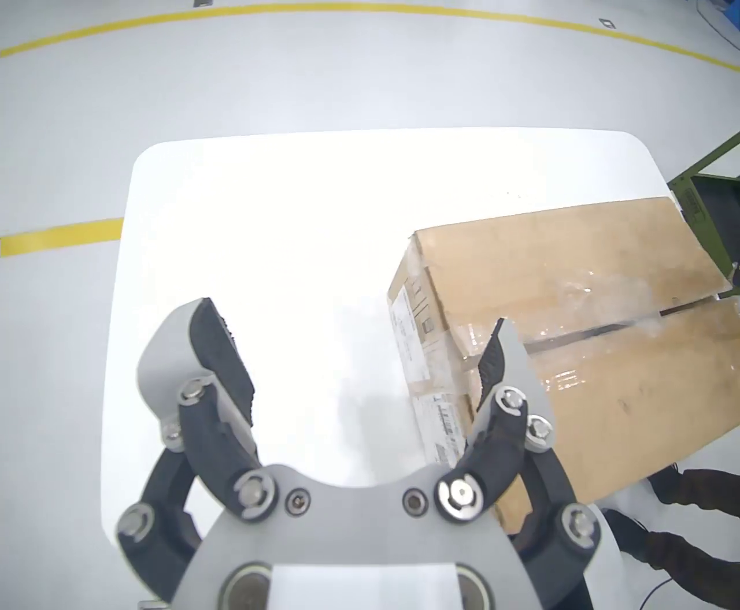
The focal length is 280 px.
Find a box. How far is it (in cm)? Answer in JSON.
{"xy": [607, 293], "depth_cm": 24.1}
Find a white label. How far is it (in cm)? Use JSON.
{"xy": [443, 439], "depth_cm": 26.4}
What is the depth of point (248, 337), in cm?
37.0
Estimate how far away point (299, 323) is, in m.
0.380
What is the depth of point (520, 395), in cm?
8.7
